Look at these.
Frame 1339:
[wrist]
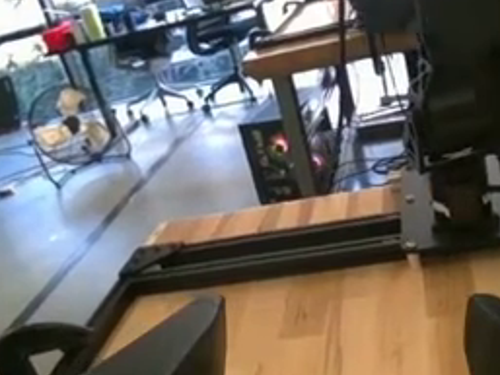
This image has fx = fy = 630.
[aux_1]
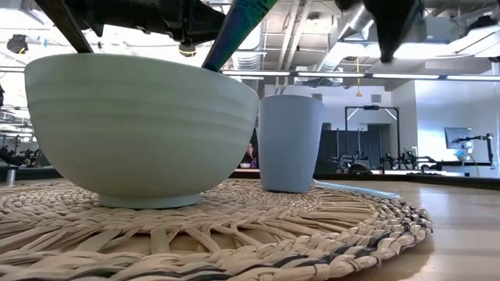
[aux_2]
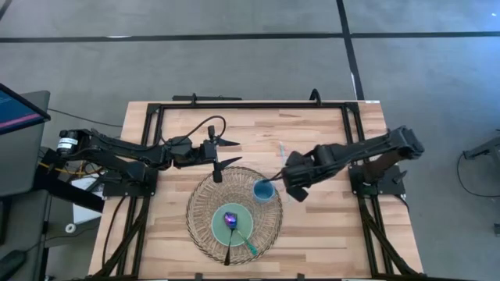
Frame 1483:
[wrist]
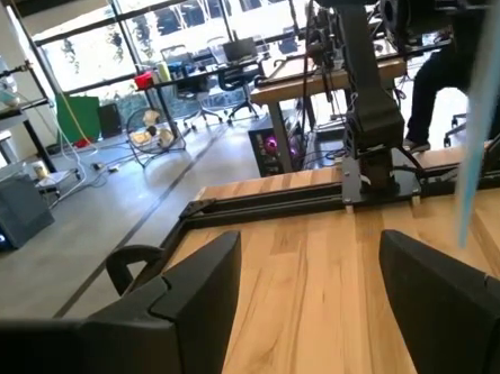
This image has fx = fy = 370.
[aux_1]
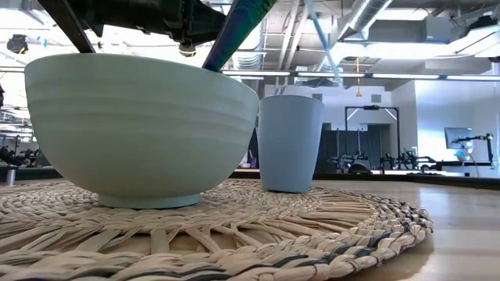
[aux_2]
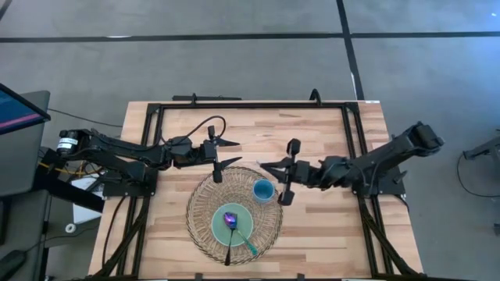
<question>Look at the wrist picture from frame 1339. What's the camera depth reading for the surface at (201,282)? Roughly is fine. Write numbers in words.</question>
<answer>Sixty-nine centimetres</answer>
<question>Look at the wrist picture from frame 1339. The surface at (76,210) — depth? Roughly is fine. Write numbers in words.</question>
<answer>Three hundred sixty-four centimetres</answer>
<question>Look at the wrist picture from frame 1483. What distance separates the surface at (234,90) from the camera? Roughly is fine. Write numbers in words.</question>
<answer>Four hundred forty-seven centimetres</answer>
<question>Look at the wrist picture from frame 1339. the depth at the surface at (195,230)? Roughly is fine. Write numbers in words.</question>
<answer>Eighty-two centimetres</answer>
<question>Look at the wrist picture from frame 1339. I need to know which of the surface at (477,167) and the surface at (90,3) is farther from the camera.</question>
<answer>The surface at (90,3)</answer>
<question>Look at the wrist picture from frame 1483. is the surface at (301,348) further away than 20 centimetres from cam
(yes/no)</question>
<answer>Yes</answer>
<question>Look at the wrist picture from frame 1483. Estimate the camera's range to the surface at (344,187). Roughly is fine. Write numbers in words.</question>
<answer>Sixty-three centimetres</answer>
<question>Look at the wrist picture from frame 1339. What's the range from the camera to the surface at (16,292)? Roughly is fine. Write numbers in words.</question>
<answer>Two hundred eighty-three centimetres</answer>
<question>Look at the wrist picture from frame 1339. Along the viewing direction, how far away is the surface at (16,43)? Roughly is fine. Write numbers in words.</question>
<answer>Four hundred seventy-six centimetres</answer>
